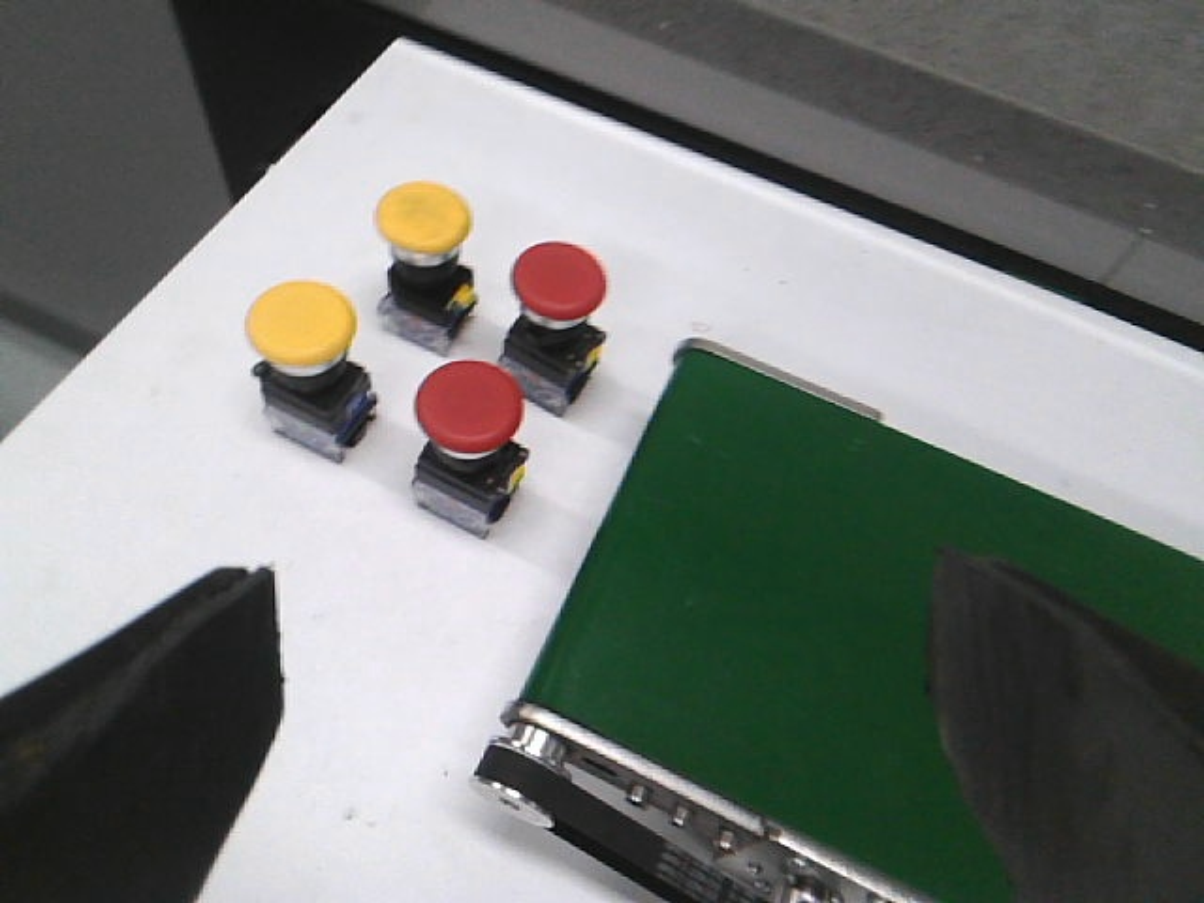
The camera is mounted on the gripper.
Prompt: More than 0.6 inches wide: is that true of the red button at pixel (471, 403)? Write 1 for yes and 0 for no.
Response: 1

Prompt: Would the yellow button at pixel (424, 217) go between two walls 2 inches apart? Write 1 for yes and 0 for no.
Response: 1

